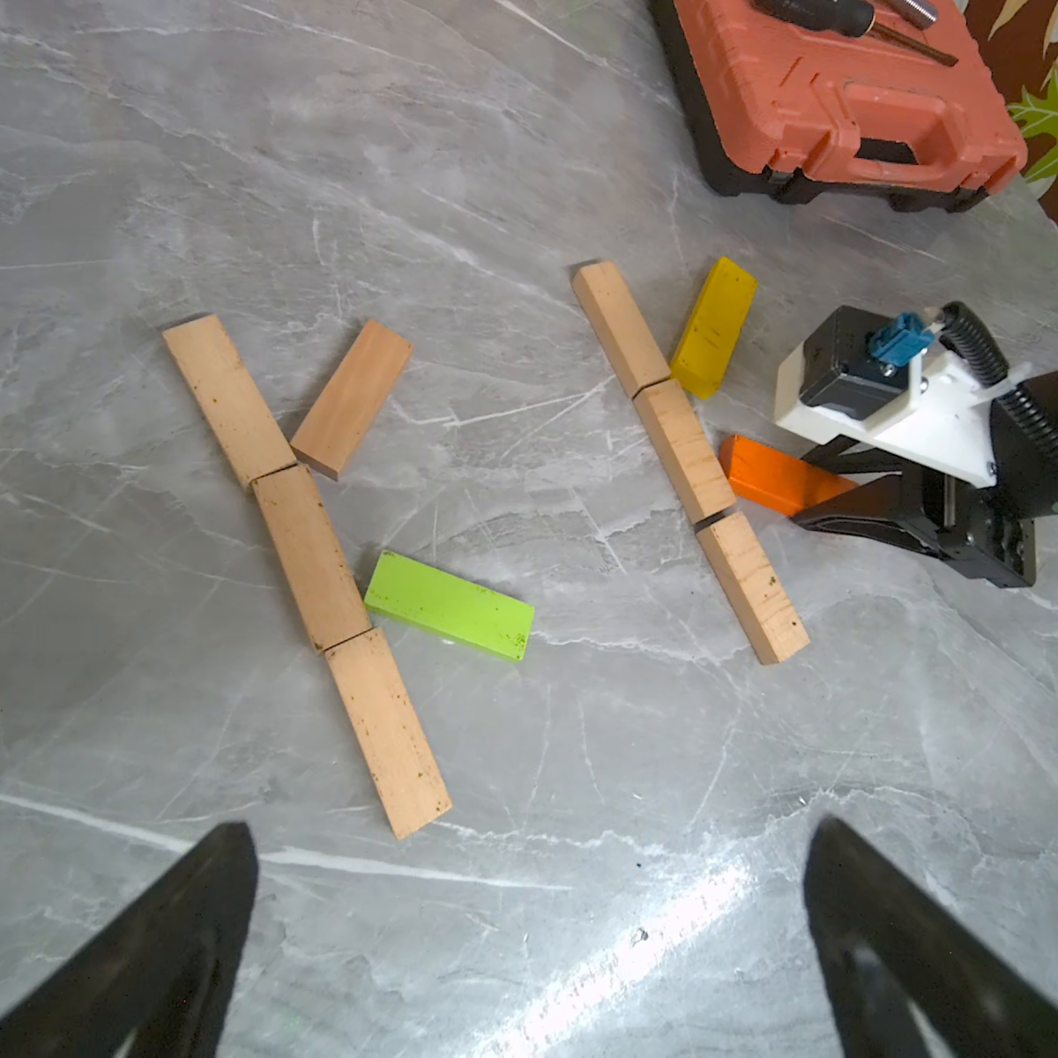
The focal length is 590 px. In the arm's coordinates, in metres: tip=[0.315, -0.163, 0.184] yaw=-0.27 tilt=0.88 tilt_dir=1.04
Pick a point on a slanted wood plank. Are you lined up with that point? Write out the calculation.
Slanted wood plank: at (353, 400)
Spot straight below the gripper: (408, 802)
Gap right in the picture ≈ -0.038 m
Gap up in the picture ≈ 0.164 m
Picture right, in the arm's axes = (cos(yaw), sin(yaw)) = (cos(-0.27), sin(-0.27)) = (0.964, -0.267)
Picture up, in the arm's axes = (-sin(yaw), cos(yaw)) = (0.267, 0.964)
Move = gap right × picture right + gap up × picture up = -0.038 × (0.964, -0.267) + 0.164 × (0.267, 0.964) = (0.007, 0.168) m
Target = tip + move = (0.315, -0.163) + (0.007, 0.168) = (0.322, 0.005) m
Length of the move = √(0.007² + 0.168²) = 0.168 m
Lined up (within 0.02 m)? 0.168 ≥ 0.02, so no
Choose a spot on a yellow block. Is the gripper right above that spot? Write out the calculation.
Yellow block: at (712, 327)
Spot straight below the gripper: (408, 802)
Gap right in the picture ≈ 0.165 m
Gap up in the picture ≈ 0.246 m
Picture right, in the arm's axes = (cos(yaw), sin(yaw)) = (cos(-0.27), sin(-0.27)) = (0.964, -0.267)
Picture up, in the arm's axes = (-sin(yaw), cos(yaw)) = (0.267, 0.964)
Move = gap right × picture right + gap up × picture up = 0.165 × (0.964, -0.267) + 0.246 × (0.267, 0.964) = (0.225, 0.193) m
Target = tip + move = (0.315, -0.163) + (0.225, 0.193) = (0.540, 0.030) m
Length of the move = √(0.225² + 0.193²) = 0.296 m
Lined up (within 0.02 m)? 0.296 ≥ 0.02, so no
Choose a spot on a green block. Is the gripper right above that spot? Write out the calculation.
Green block: at (448, 603)
Spot straight below the gripper: (408, 802)
Gap right in the picture ≈ 0.012 m
Gap up in the picture ≈ 0.077 m
Picture right, in the arm's axes = (cos(yaw), sin(yaw)) = (cos(-0.27), sin(-0.27)) = (0.964, -0.267)
Picture up, in the arm's axes = (-sin(yaw), cos(yaw)) = (0.267, 0.964)
Move = gap right × picture right + gap up × picture up = 0.012 × (0.964, -0.267) + 0.077 × (0.267, 0.964) = (0.032, 0.071) m
Target = tip + move = (0.315, -0.163) + (0.032, 0.071) = (0.347, -0.092) m
Length of the move = √(0.032² + 0.071²) = 0.078 m
Lined up (within 0.02 m)? 0.078 ≥ 0.02, so no
